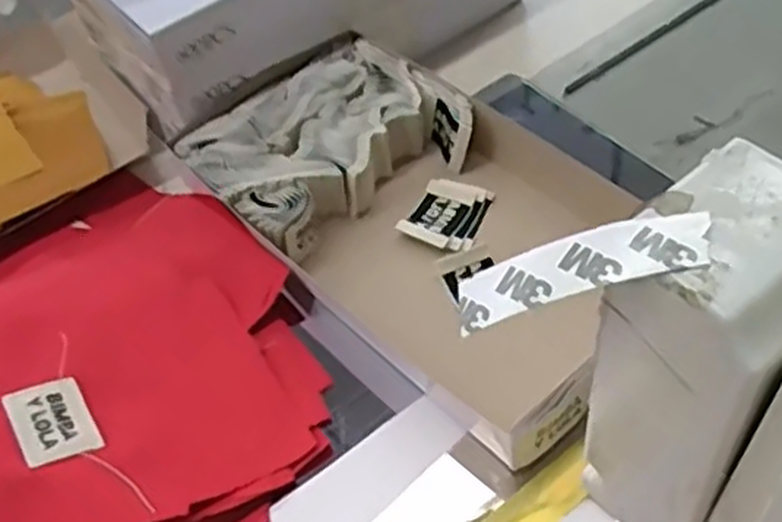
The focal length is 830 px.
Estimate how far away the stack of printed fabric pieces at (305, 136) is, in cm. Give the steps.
Opposite edges: (229, 206), (448, 83)
True span ≈ 16.6 cm
Span in pixels = √((448 − 229)² + (206 − 83)²) = 251 px
Distance from the camera = focal length × true span / span in pixels = 830 × 16.6 / 251 = 54.9 cm
